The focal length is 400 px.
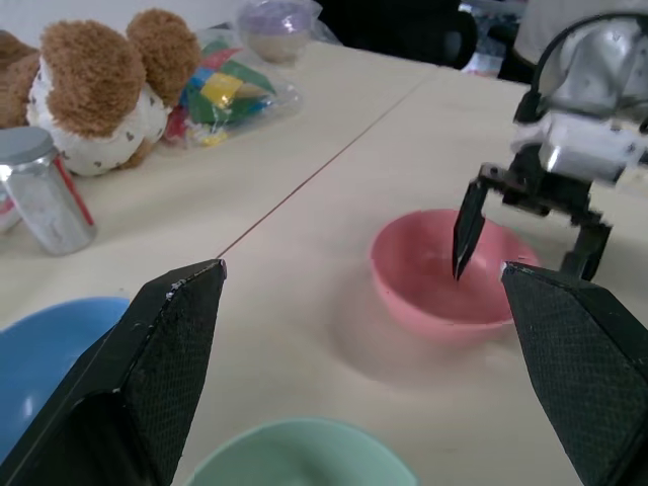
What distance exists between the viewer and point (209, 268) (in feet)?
0.29

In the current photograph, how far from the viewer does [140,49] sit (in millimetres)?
391

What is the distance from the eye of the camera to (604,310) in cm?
7.0

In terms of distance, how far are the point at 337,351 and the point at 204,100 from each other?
0.35 meters

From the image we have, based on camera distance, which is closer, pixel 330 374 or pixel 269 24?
pixel 330 374

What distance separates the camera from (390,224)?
30.6 cm

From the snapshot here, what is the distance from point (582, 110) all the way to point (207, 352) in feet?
0.90

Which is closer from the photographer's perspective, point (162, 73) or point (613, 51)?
point (613, 51)

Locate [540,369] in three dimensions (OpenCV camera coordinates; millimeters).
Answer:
(46, 26, 84)

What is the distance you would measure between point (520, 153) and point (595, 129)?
66 mm

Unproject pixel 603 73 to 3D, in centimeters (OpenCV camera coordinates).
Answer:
(17.2, -10.5, 24.2)

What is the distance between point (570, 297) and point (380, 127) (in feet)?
1.63

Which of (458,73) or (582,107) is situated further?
(458,73)

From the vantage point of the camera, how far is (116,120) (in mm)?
373

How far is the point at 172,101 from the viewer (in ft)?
1.44

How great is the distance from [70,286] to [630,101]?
42.3 centimetres

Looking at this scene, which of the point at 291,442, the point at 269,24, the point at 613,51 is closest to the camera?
the point at 291,442

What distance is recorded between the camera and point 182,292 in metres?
0.08

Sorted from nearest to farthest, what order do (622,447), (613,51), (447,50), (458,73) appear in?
(622,447)
(613,51)
(458,73)
(447,50)

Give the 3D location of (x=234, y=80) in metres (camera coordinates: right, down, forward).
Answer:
(-0.113, -0.208, 0.505)

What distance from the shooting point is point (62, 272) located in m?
0.34

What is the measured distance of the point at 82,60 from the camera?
12.74 inches

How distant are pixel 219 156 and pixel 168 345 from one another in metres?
0.43
